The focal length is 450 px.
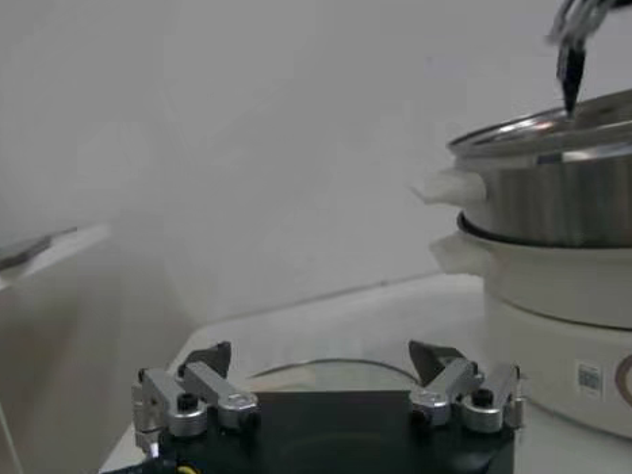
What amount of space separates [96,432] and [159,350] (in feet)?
0.731

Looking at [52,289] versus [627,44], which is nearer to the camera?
[627,44]

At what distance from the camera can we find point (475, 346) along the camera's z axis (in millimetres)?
481

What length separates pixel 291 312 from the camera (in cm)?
70.5

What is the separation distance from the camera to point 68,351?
779 mm

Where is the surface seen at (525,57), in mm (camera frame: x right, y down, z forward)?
(300, -256, 650)

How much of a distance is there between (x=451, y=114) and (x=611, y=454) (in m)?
0.493

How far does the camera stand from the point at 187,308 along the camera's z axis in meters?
0.753

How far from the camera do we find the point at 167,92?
0.676 meters

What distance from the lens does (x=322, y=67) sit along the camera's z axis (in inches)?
26.03

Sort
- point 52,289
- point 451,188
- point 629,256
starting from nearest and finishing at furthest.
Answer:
point 629,256 < point 451,188 < point 52,289

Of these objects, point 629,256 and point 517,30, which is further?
point 517,30

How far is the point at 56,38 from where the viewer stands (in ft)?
2.182

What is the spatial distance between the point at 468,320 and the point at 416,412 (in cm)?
41.5

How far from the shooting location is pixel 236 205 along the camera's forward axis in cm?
71.1

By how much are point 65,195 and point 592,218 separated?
73.3 centimetres

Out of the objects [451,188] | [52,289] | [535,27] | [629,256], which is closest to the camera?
[629,256]

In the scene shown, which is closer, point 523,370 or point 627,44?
point 523,370

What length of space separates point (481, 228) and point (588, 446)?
171 millimetres

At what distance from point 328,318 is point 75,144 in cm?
48.8

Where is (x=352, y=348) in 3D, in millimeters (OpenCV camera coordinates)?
(44, 136, 542)

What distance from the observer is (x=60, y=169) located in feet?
2.322

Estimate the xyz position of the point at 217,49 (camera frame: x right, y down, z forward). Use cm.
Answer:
(-14.8, -27.9, 66.1)
